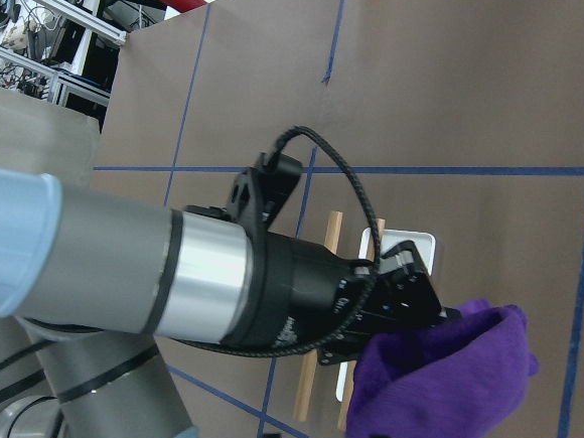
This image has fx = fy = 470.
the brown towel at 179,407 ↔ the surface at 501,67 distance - can't see any brown towel
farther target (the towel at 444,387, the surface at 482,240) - the surface at 482,240
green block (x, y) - not in frame
